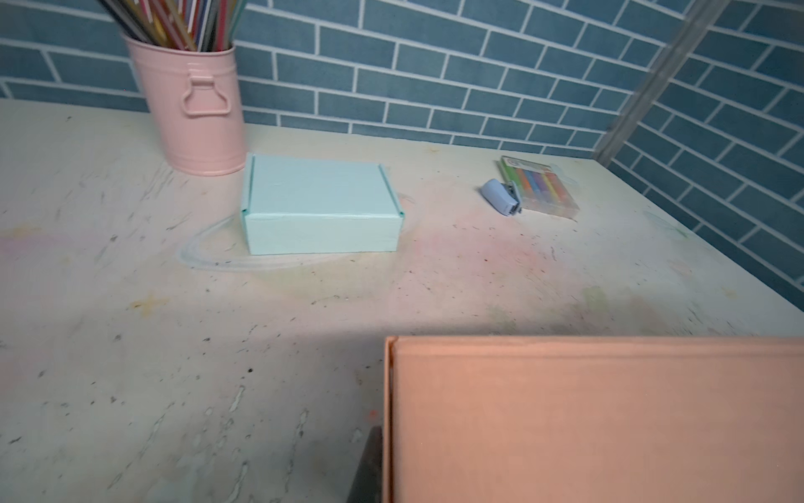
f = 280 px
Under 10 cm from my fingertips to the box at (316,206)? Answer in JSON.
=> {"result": false}
